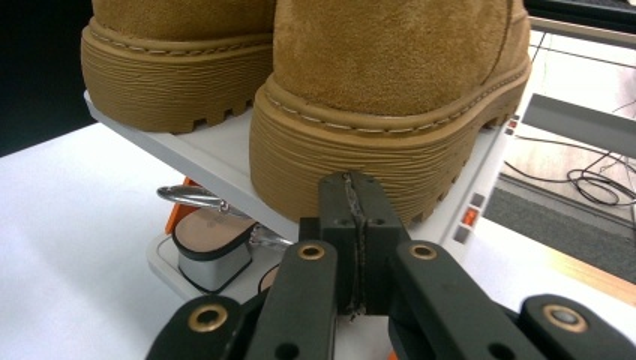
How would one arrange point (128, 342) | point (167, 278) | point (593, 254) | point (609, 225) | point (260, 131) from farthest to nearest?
point (609, 225) > point (593, 254) > point (167, 278) > point (128, 342) > point (260, 131)

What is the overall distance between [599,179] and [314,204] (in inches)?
80.34

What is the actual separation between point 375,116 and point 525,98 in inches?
7.63

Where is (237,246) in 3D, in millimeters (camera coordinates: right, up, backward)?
(-66, -56, -272)

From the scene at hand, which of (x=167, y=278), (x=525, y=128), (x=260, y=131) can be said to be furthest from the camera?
(x=525, y=128)

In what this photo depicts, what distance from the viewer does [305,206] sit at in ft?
0.37

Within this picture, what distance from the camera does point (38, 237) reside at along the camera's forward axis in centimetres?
32.1

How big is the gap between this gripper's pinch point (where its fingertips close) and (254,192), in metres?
0.05

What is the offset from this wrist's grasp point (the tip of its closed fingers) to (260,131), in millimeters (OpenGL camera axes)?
(-29, 23, -1)

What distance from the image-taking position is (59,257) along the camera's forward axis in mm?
306

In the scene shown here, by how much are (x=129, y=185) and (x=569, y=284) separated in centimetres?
49.2

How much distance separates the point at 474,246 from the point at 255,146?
1.036 feet

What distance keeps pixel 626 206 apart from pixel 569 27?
1162 mm

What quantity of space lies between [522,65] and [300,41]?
14.5 cm

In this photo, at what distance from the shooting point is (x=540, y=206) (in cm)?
141.0

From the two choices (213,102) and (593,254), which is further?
(593,254)

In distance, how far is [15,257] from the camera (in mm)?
302

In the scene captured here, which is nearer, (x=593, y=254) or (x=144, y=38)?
(x=144, y=38)

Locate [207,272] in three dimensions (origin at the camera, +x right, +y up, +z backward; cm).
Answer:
(-8.9, -7.6, -26.5)

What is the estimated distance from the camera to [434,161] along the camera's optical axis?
10.4 centimetres

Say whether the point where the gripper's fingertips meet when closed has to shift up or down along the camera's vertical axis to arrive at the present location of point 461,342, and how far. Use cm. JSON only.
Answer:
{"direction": "down", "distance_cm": 1.7}

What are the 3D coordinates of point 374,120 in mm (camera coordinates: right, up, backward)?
(20, 21, -115)

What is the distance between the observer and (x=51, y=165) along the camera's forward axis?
1.335ft

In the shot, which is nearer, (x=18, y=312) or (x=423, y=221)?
(x=423, y=221)

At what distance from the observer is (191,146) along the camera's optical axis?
16.9cm

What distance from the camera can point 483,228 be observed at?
0.40 metres

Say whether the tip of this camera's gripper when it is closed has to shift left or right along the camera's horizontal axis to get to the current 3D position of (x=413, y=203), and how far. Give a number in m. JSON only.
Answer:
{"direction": "right", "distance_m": 0.023}
